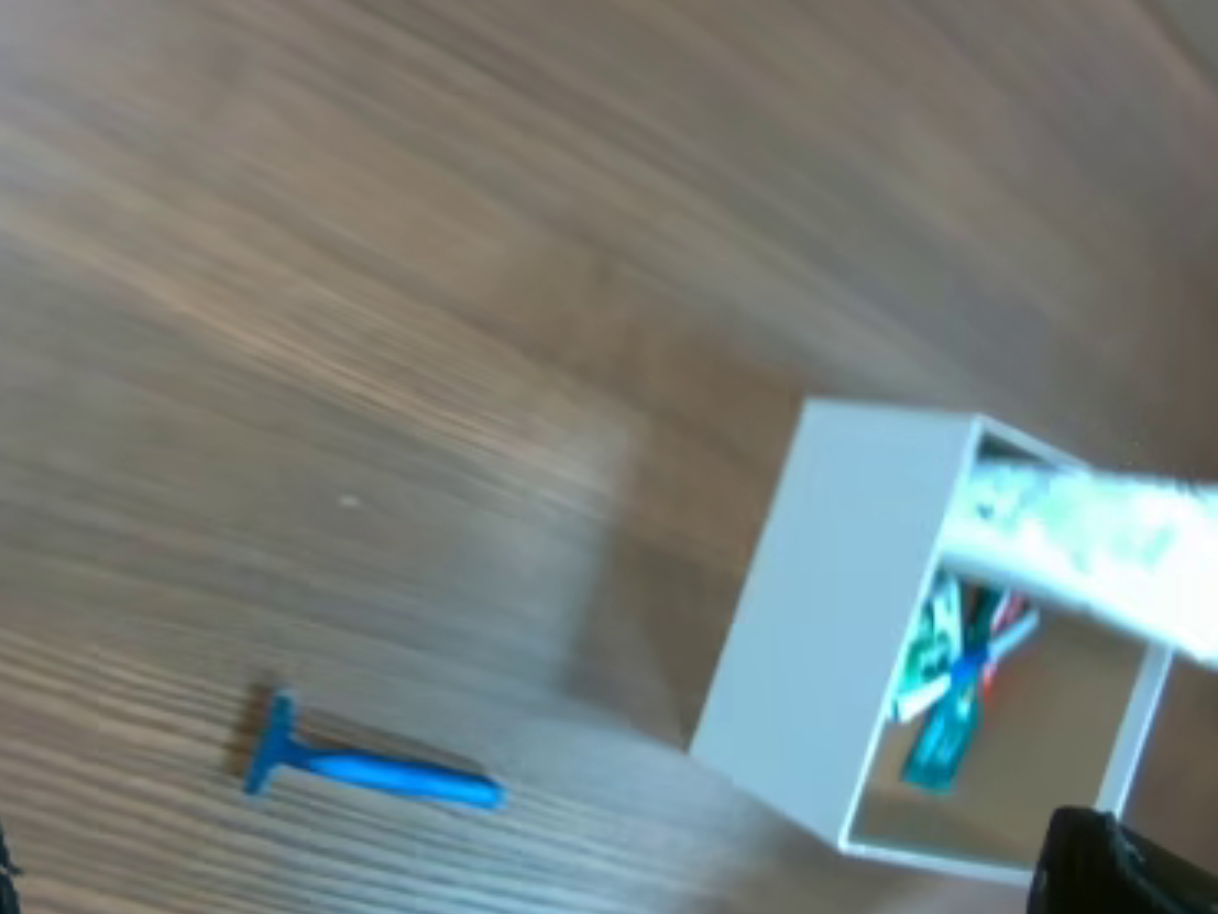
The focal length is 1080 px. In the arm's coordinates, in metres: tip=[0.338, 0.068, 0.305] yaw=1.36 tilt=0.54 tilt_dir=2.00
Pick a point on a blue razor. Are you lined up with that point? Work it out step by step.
Blue razor: pixel (401, 777)
Going straight down, the gripper lands at: (125, 453)
Offset right in the picture ~ 0.098 m
Offset up in the picture ~ -0.134 m
Picture right, in the arm's axes = (cos(yaw), sin(yaw)) = (cos(1.36), sin(1.36)) = (0.209, 0.978)
Picture up, in the arm's axes = (-sin(yaw), cos(yaw)) = (-0.978, 0.209)
Move = offset right * picture right + offset up * picture up = 0.098 * (0.209, 0.978) + (-0.134) * (-0.978, 0.209) = (0.152, 0.068) m
Goal = tip + move = (0.338, 0.068) + (0.152, 0.068) = (0.490, 0.136) m
Length of the move = sqrt(0.152**2 + 0.068**2) = 0.167 m
Lined up (within 0.02 m)? 0.167 >= 0.02, so no
